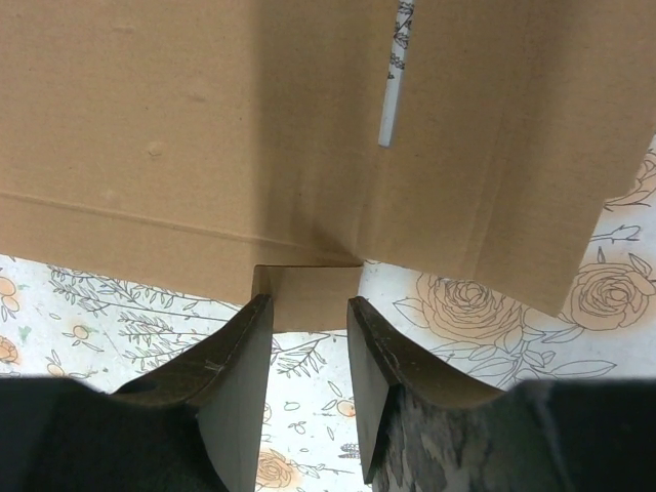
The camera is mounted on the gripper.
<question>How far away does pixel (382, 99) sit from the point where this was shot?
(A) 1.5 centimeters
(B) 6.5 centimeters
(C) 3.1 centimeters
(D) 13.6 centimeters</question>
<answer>D</answer>
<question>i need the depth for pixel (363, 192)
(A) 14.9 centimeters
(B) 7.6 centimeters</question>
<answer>A</answer>
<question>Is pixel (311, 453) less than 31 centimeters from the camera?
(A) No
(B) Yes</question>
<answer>B</answer>
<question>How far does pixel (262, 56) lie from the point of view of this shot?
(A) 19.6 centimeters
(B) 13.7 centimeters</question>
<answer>B</answer>
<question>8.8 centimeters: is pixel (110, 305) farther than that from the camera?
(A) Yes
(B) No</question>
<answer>A</answer>
